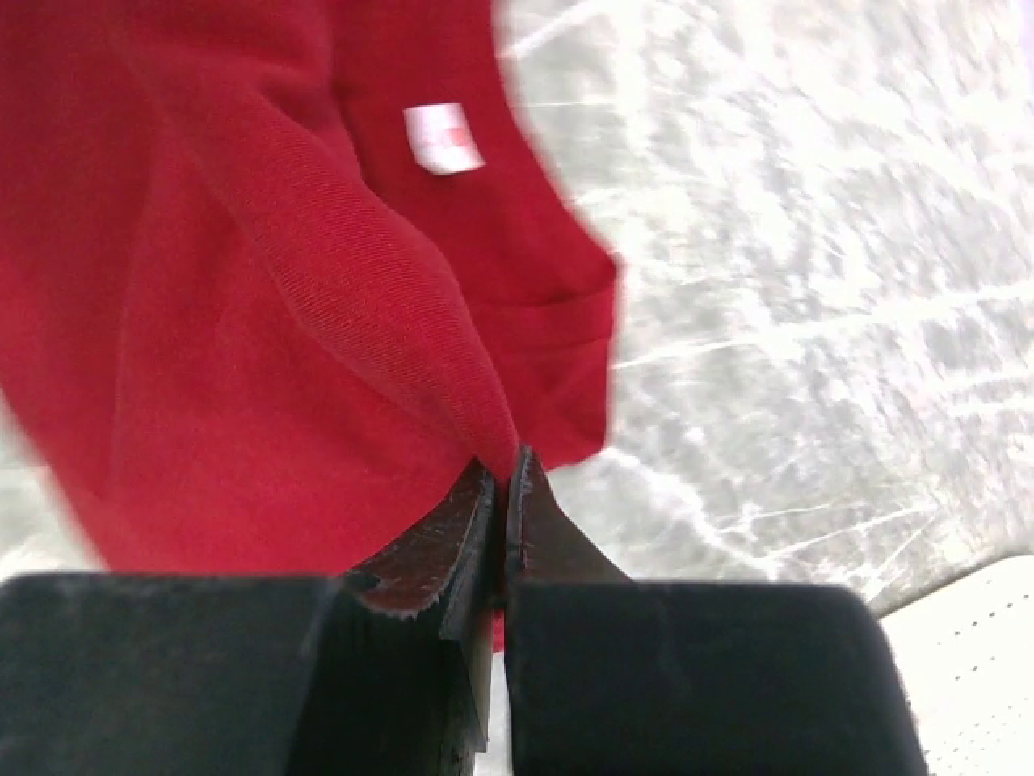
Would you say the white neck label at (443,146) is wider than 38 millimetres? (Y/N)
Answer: N
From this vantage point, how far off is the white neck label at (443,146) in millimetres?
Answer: 246
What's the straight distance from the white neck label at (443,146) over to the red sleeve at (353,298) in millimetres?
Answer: 117
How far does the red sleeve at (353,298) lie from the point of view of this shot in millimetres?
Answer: 154
